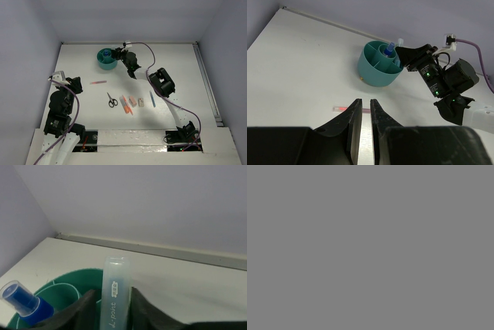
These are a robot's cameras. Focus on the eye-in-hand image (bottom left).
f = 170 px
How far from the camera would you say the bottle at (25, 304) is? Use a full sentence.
The z-distance from the camera to the bottle at (25, 304) is 13.2 cm.
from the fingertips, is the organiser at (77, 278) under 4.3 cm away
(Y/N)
N
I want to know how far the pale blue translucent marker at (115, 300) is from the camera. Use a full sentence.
The distance between the lens and the pale blue translucent marker at (115, 300) is 13.5 cm.
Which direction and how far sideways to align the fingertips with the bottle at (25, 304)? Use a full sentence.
With respect to the gripper tips, the lateral displacement of the bottle at (25, 304) is 6.8 cm to the left.
